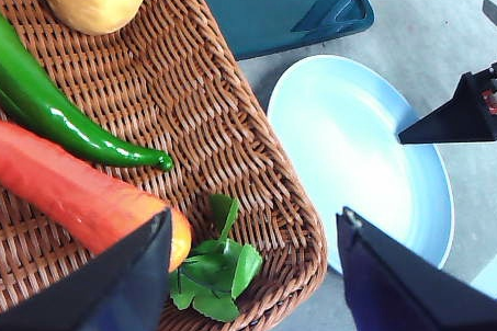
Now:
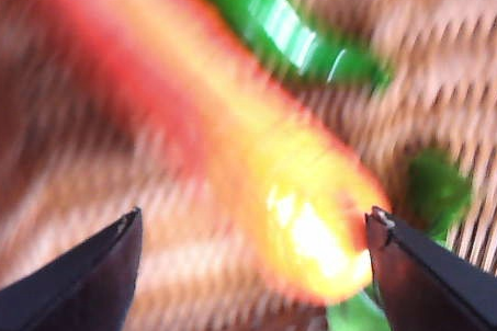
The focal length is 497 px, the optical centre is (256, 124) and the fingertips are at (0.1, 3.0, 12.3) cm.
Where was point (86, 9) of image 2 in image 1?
out of view
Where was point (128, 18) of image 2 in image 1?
[13, 154]
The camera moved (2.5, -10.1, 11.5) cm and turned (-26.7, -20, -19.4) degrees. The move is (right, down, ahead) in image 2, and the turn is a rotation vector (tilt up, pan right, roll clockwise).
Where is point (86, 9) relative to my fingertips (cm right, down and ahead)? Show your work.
In image 1: out of view, so can't triangulate
Depth ≈ 13.4 cm
Right of the camera = (x − centre x) × depth / focal length = (86 − 256) × 13.4 / 497 = -4.6 cm
Down from the camera = (y − centre y) × depth / focal length = (9 − 124) × 13.4 / 497 = -3.1 cm
From the fingertips = (right, down, depth) − fingertips = (-4.6, -3.1, 13.4) − (0.1, 3.0, 12.3) = (-4.7, -6.1, 1.1) cm
Between the fingers? no
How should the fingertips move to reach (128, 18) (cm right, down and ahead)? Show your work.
In image 1: (13, 154)
Lens distortion: small
Without the rotation = (13, 154) rotated by (26.7, 20, 19.4) degrees = (232, -136)
Parallax in y = -136 − 18 = -154 px
Pixels from centre = -136 − 124 = -260 px
Depth = (focal length × move down − pixels from centre × move ahead) / parallax = (497 × (-10.1) − (-260) × 11.5) / (-154) = (-5019.7 − (-2990)) / (-154) = -2029.7 / (-154) = 13.2 cm
Right of the camera = (x − centre x) × depth / focal length = (128 − 256) × 13.2 / 497 = -3.4 cm
Down from the camera = (y − centre y) × depth / focal length = (18 − 124) × 13.2 / 497 = -2.8 cm
From the fingertips = (right, down, depth) − fingertips = (-3.4, -2.8, 13.2) − (0.1, 3.0, 12.3) = (-3.5, -5.8, 0.9) cm
Between the fingers? no
